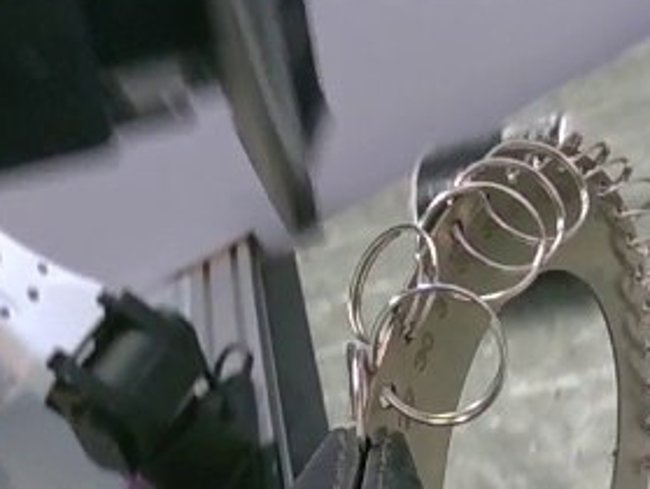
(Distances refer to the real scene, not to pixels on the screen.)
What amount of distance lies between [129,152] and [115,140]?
599mm

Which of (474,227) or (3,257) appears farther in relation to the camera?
(3,257)

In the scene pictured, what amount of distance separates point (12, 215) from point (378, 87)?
1.107 feet

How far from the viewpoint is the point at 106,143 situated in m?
0.226

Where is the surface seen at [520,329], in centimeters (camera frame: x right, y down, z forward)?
(12.6, 5.5, 57.9)

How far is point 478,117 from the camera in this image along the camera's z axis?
826mm

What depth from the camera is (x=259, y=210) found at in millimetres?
856

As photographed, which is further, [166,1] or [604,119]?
[604,119]

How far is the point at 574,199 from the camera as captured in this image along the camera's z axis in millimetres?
185

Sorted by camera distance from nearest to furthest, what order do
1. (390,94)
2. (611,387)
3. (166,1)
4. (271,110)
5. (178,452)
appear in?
(271,110) → (166,1) → (611,387) → (178,452) → (390,94)

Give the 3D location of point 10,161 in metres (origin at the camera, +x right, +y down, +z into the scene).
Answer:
(-0.072, -0.019, 0.221)

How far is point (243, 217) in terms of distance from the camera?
0.858 m

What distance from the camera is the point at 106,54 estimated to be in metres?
0.221

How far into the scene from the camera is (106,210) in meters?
0.835

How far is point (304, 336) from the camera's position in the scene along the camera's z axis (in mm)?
702

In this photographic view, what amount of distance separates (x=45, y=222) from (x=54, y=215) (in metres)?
0.011

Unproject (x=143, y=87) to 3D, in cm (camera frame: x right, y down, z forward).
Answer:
(-4.3, -3.7, 22.7)

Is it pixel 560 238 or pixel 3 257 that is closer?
pixel 560 238

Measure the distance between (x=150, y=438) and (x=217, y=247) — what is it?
1.172 ft

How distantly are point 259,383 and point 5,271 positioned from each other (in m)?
0.224

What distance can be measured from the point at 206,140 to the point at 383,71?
16.4cm

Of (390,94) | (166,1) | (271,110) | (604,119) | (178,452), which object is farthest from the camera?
(390,94)

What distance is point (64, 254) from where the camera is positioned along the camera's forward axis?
851mm
